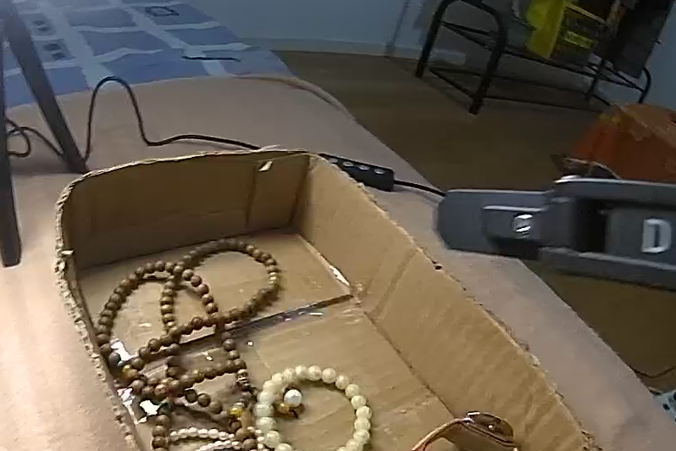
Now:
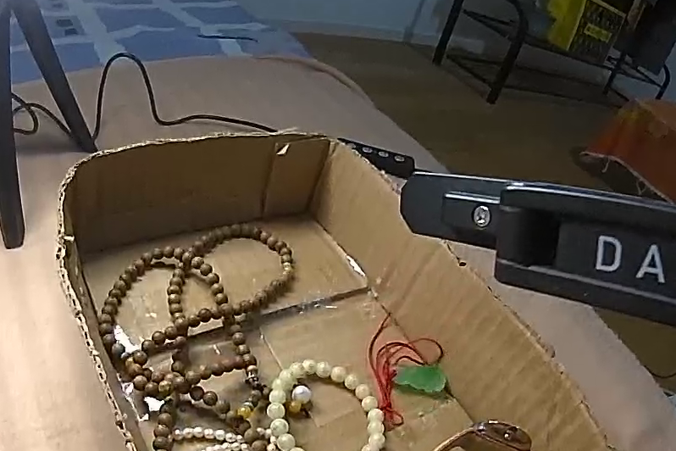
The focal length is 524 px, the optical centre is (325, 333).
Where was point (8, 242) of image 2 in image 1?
[6, 260]
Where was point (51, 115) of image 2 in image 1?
[43, 138]
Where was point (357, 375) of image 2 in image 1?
[346, 376]
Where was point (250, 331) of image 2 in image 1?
[239, 337]
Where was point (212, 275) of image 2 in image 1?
[202, 286]
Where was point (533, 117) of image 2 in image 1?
[515, 126]
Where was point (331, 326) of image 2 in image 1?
[316, 331]
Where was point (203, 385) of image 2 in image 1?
[197, 388]
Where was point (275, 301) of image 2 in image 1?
[263, 309]
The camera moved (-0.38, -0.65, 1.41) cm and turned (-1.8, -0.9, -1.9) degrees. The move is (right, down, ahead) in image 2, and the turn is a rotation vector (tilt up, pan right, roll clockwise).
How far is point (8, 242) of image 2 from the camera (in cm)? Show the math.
In image 1: (6, 260)
Lens distortion: too large to triangulate
Depth by eye ≈ 27.2 cm
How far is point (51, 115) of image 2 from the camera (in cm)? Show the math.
In image 1: (43, 138)
Lens distortion: too large to triangulate
Depth by eye ≈ 36.7 cm
